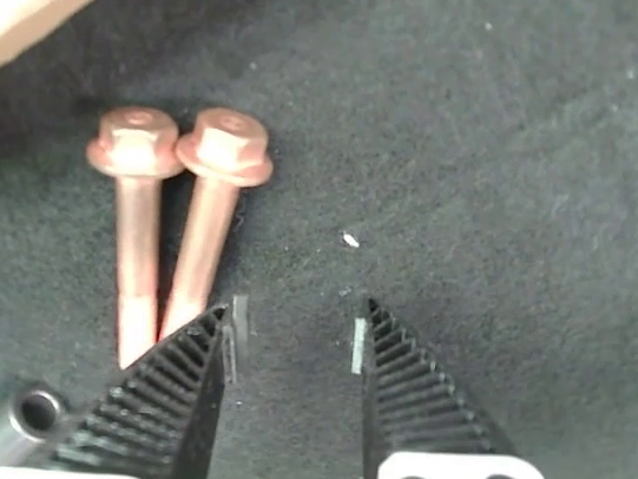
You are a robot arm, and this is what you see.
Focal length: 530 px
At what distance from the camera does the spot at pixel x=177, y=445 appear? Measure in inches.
3.4
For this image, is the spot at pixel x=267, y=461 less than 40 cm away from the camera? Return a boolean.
true
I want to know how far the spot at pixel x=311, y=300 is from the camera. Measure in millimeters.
153
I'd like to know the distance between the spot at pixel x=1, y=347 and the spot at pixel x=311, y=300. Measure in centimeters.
9.3
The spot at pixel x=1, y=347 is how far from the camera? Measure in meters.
0.154
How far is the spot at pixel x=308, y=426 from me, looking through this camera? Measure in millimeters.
173
